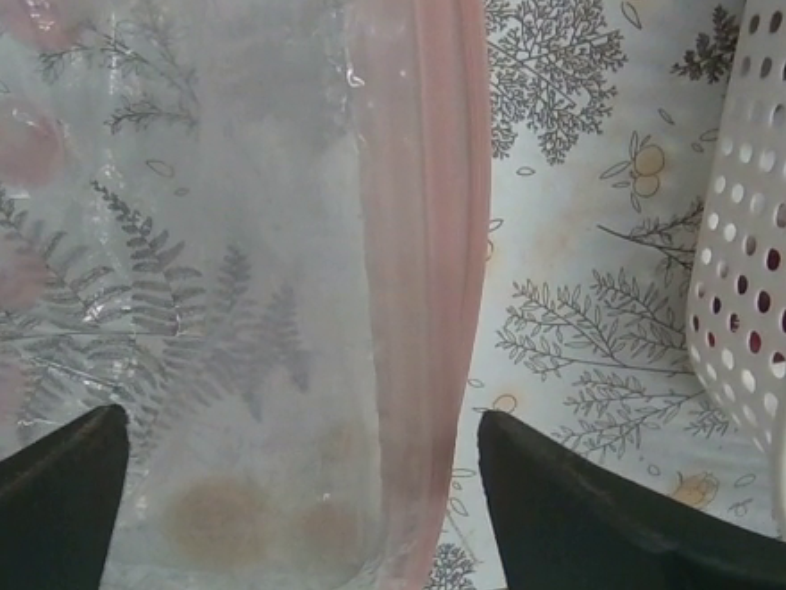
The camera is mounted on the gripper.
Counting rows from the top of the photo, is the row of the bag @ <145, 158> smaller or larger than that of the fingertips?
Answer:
smaller
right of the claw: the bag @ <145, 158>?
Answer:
nope
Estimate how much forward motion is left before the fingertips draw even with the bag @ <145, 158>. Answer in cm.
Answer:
9.5
